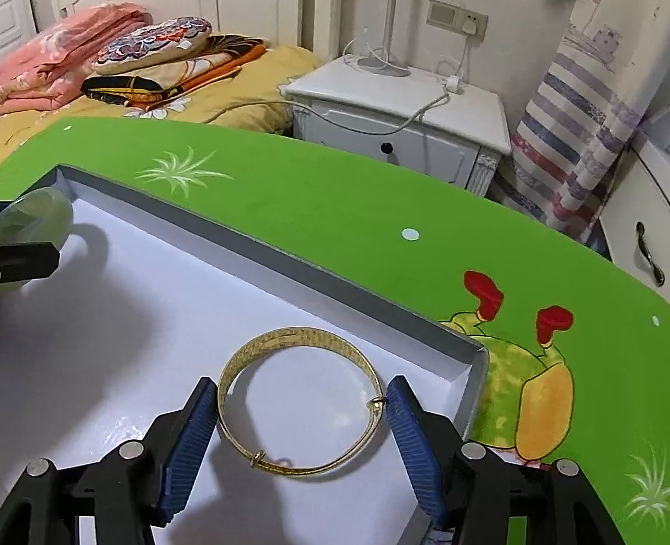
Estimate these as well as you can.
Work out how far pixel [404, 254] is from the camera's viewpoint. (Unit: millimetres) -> 183 mm
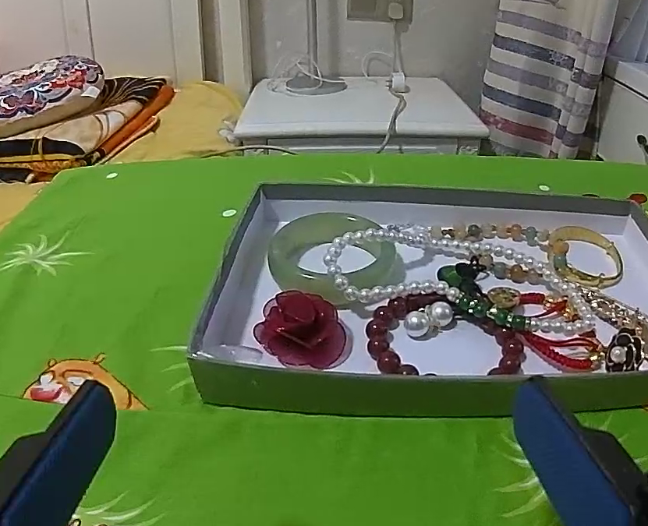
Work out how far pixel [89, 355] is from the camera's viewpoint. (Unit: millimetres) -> 242 mm
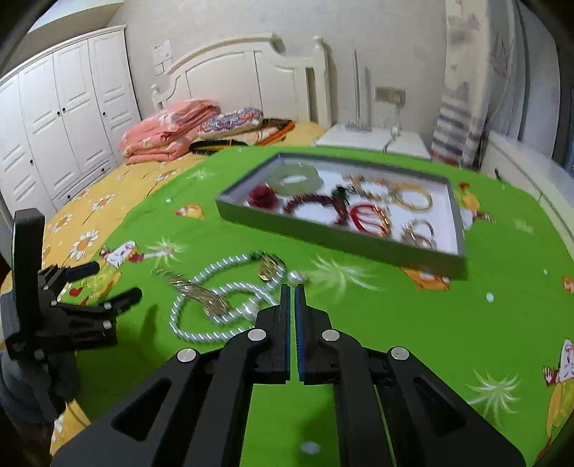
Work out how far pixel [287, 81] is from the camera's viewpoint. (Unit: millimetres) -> 1096 mm
